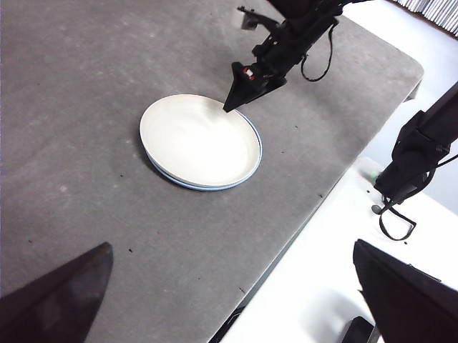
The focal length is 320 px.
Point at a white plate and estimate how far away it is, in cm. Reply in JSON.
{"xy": [205, 148], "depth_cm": 55.5}
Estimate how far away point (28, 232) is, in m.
0.421
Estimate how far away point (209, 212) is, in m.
0.497
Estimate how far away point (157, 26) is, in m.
0.740
